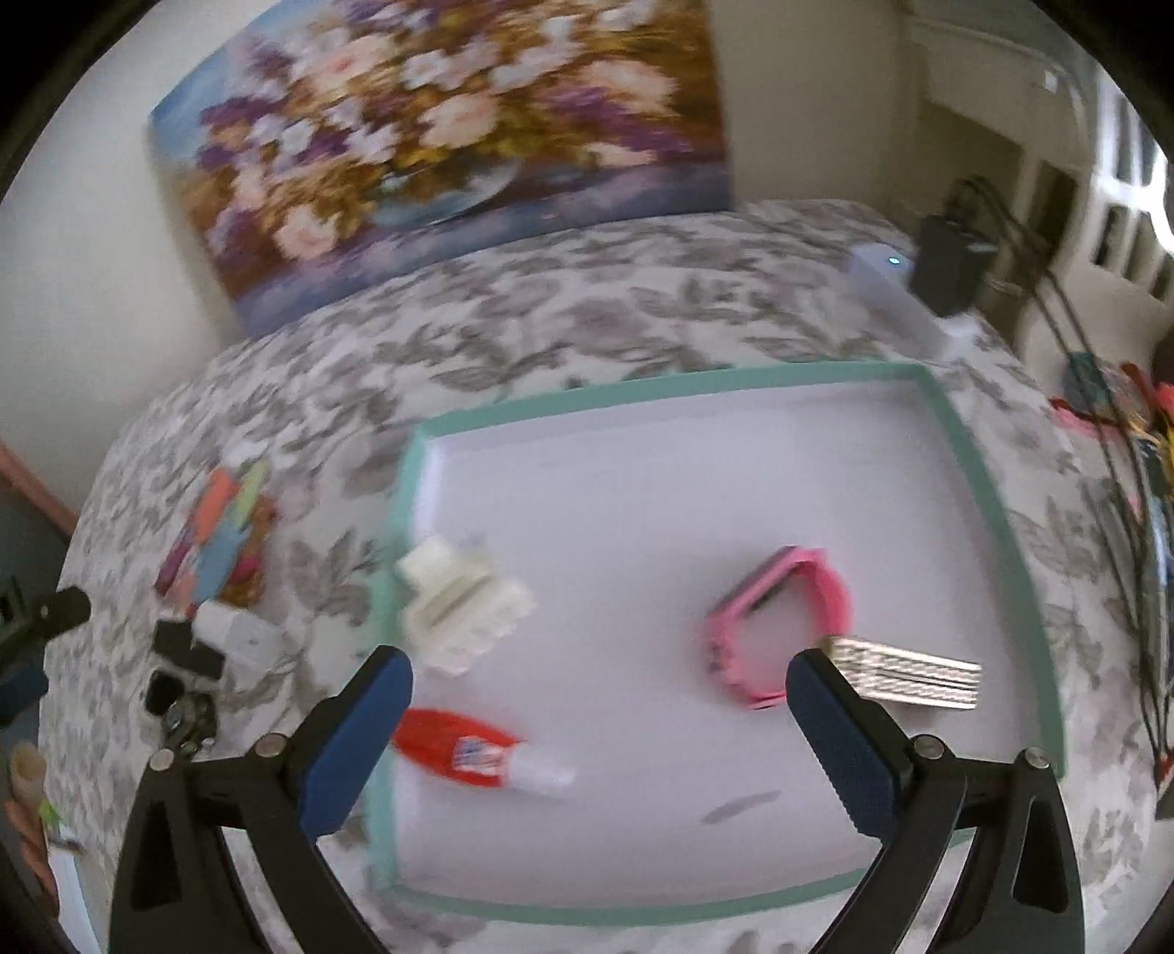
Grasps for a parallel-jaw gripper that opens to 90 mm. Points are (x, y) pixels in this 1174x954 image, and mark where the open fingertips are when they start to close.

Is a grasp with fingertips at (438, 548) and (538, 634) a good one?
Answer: Yes

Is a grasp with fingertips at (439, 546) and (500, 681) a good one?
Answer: Yes

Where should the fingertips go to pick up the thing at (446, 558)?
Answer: [[468, 544], [499, 669]]

